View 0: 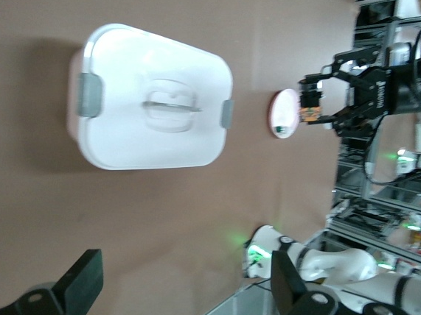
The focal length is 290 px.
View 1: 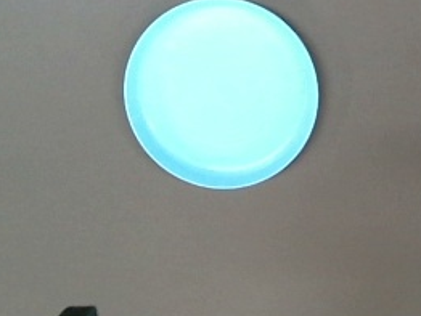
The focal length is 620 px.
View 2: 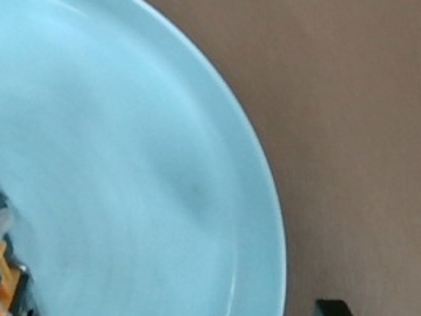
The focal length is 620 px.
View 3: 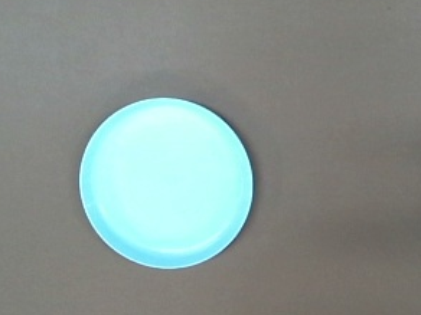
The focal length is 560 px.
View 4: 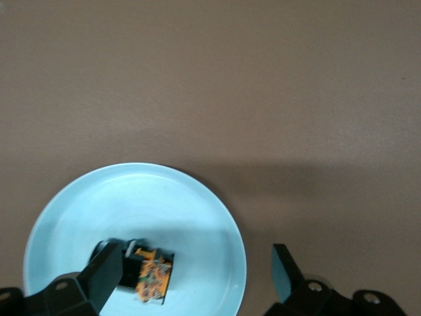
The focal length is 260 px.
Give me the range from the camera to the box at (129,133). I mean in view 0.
The depth of the box at (129,133) is 488 mm.
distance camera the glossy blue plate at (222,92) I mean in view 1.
By my estimate, the glossy blue plate at (222,92) is 613 mm from the camera.
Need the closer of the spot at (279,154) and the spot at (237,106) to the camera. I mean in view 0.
Checking the spot at (279,154) against the spot at (237,106), the one with less depth is the spot at (237,106).
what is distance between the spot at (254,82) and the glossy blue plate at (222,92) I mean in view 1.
The spot at (254,82) and the glossy blue plate at (222,92) are 33 mm apart.
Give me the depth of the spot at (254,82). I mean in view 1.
The spot at (254,82) is at a depth of 604 mm.
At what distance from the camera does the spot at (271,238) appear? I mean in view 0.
The scene depth at the spot at (271,238) is 1071 mm.
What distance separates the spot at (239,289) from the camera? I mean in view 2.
Along the camera's viewing axis, the spot at (239,289) is 186 mm out.
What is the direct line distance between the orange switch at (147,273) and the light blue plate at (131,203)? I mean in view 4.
The real-world distance between the orange switch at (147,273) and the light blue plate at (131,203) is approximately 61 mm.
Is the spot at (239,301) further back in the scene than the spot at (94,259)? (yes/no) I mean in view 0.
Yes.
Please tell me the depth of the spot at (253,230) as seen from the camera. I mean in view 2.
Looking through the camera, the spot at (253,230) is about 180 mm away.
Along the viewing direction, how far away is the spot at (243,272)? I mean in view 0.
Measured from the camera, the spot at (243,272) is 1110 mm away.
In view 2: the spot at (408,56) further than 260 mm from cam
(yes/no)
No.
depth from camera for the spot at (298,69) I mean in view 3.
The spot at (298,69) has a depth from the camera of 592 mm.
